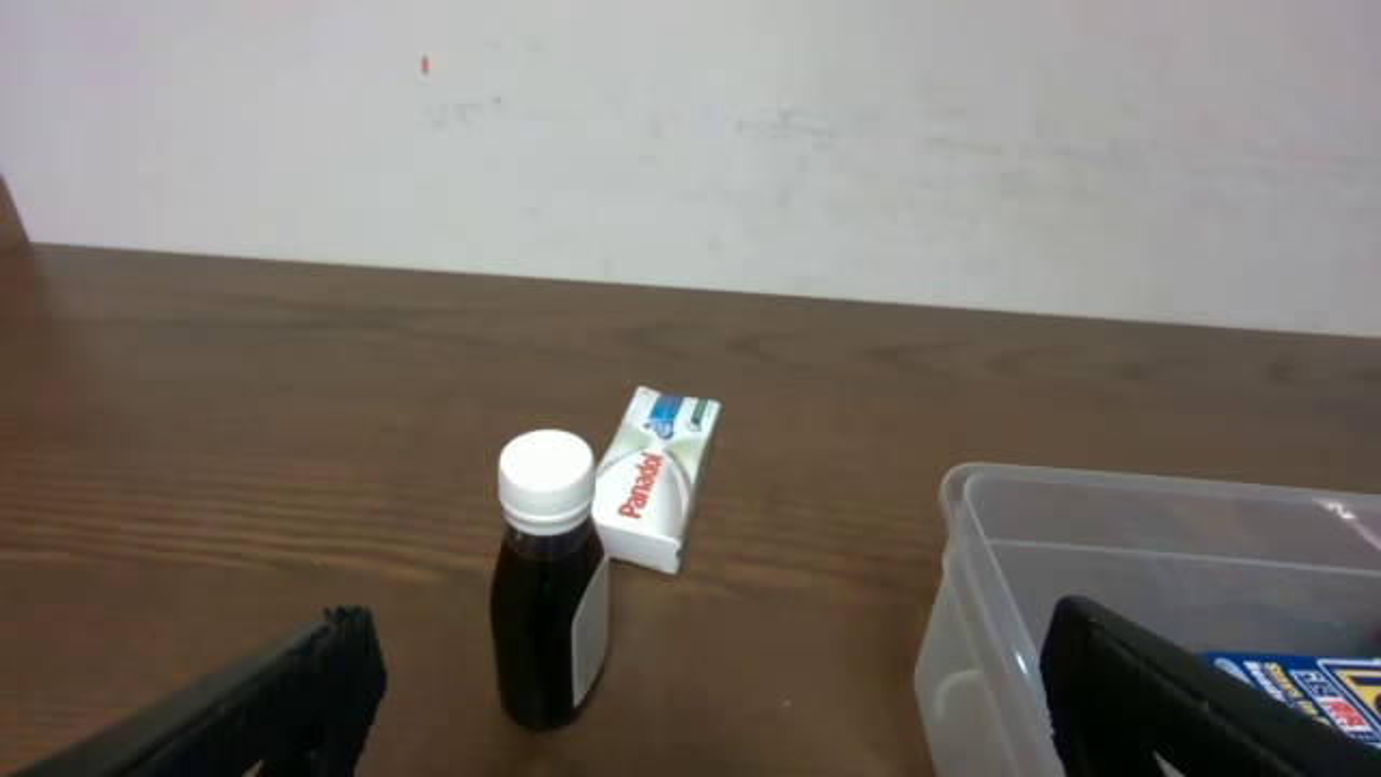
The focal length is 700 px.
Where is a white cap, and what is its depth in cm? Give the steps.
Position in the image: (544, 460)
Endpoints: (547, 430), (547, 534)
Apparent size = 534 - 430 = 104 px
Real size ≈ 3.3 cm
Distance = focal length × real size / apparent size = 700 × 3.3 / 104 = 22.2 cm
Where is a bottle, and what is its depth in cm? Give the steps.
Position in the image: (549, 594)
Endpoints: (493, 579), (607, 579)
Apparent size = 607 - 493 = 114 px
Real size ≈ 4.0 cm
Distance = focal length × real size / apparent size = 700 × 4.0 / 114 = 24.6 cm
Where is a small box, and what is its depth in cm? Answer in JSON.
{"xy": [659, 450], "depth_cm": 36.7}
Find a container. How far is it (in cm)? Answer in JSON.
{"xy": [1235, 564], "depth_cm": 26.6}
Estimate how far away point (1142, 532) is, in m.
0.26
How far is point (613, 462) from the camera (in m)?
0.35
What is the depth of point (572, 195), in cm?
57.6
